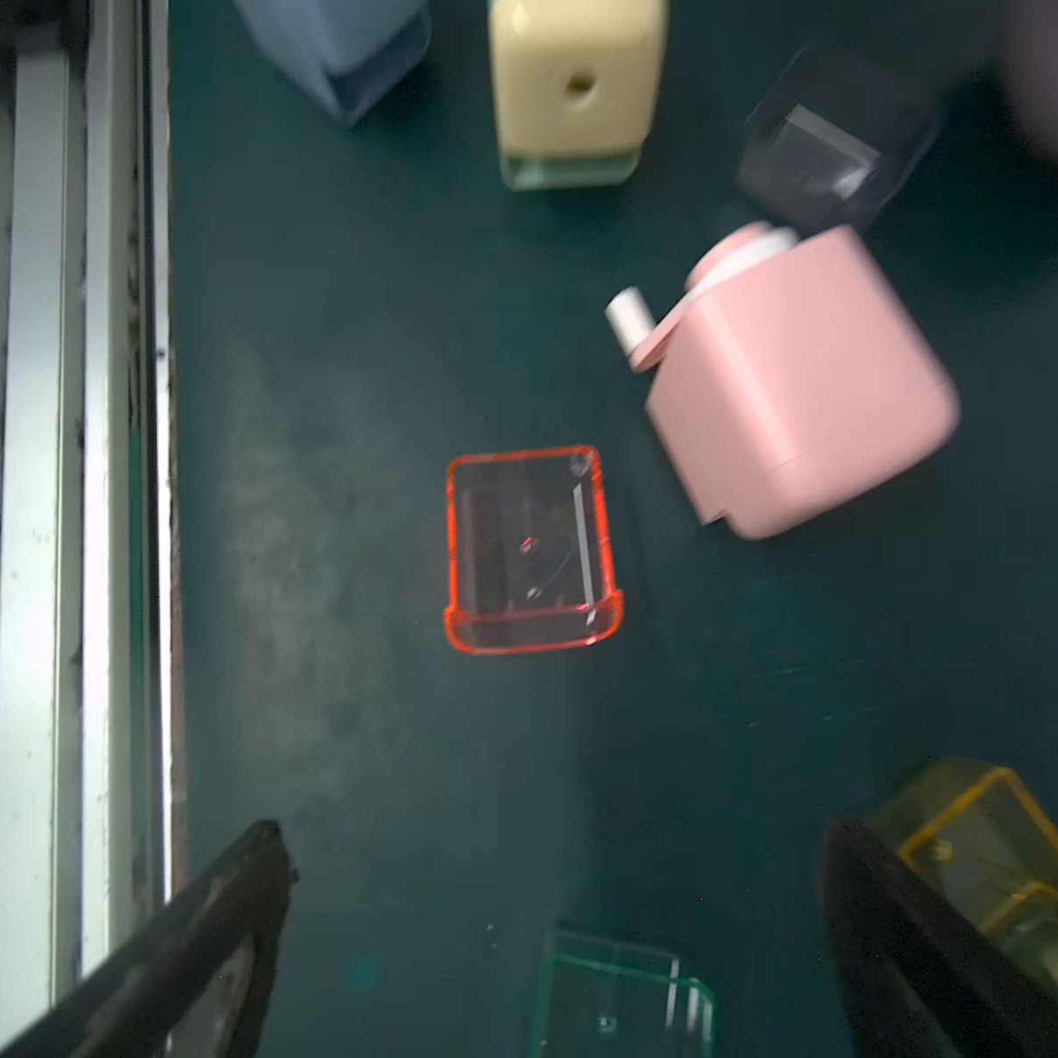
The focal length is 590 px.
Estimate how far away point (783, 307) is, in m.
0.170
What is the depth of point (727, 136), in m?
0.271
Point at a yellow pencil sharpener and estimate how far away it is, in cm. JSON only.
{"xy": [964, 824], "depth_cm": 21.1}
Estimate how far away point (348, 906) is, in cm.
20.1
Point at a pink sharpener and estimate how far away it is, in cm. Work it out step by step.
Location: (805, 391)
Endpoints: (721, 241), (850, 498)
Apparent size = sqrt((850 - 721)**2 + (498 - 241)**2) = 288 px
Actual size ~ 8.2 cm
Distance from the camera = focal length * actual size / apparent size = 590 * 8.2 / 288 = 16.8 cm
